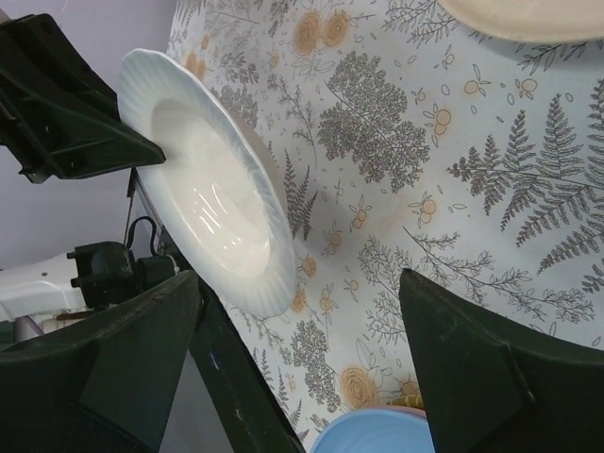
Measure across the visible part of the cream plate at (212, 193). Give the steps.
True size: about 16.2 cm
Edge pixels: (137, 49), (285, 309)
Size in pixels = sqrt((285 - 137)^2 + (309 - 49)^2) = 299 px
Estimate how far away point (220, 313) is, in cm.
49.8
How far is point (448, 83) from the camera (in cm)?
24.1
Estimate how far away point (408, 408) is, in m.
0.222
